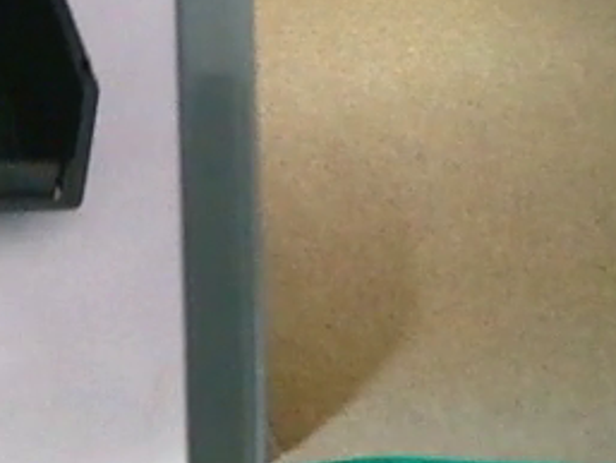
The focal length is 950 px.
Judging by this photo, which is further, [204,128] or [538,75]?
[538,75]

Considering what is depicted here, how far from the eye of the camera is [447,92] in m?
0.108

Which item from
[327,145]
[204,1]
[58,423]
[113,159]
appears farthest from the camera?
[113,159]

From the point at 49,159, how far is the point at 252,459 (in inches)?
17.56

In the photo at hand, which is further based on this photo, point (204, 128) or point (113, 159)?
point (113, 159)

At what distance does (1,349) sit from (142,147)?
0.550 feet

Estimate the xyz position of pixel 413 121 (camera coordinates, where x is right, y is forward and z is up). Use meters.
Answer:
(0.011, 0.106, 0.012)

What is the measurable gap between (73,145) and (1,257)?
72mm

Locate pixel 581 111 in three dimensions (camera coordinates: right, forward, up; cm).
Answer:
(3.1, 11.1, 1.4)

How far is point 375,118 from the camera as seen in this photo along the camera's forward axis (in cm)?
10.5

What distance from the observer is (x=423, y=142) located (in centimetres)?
10.6

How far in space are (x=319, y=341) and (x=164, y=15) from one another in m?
0.572

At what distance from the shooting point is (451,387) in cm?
10.6

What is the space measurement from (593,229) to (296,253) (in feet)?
0.112

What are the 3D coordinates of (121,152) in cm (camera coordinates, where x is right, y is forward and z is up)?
(-11.4, 56.4, 4.8)

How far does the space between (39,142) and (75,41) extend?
59 mm

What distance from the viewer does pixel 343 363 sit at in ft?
0.335

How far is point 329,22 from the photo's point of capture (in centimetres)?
10.9

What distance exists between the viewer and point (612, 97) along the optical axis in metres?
0.112

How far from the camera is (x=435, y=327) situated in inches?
4.12

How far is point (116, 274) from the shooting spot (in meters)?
0.521

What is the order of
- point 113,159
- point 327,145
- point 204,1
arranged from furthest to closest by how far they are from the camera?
point 113,159
point 327,145
point 204,1

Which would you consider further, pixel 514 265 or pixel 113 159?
pixel 113 159
